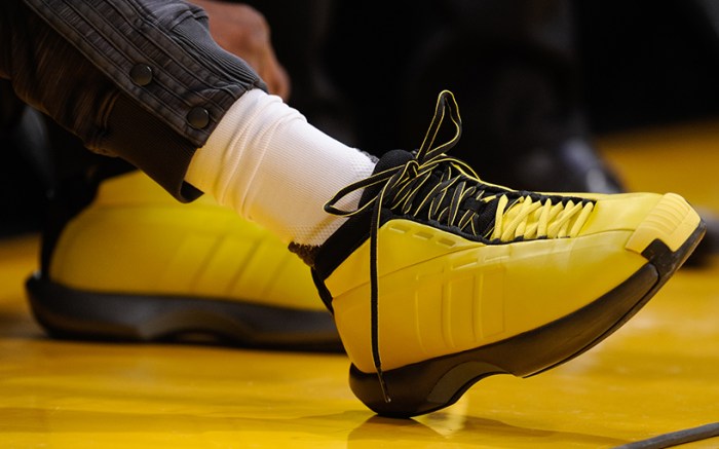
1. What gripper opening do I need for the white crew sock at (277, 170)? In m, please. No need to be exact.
0.09
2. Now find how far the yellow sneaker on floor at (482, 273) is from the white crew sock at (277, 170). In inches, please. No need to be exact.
7
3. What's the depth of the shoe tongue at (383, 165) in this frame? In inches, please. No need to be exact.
54
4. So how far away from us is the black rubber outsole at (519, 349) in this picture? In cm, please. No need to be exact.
133
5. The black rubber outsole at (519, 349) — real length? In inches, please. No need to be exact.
12
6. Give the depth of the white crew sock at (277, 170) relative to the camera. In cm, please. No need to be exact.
138
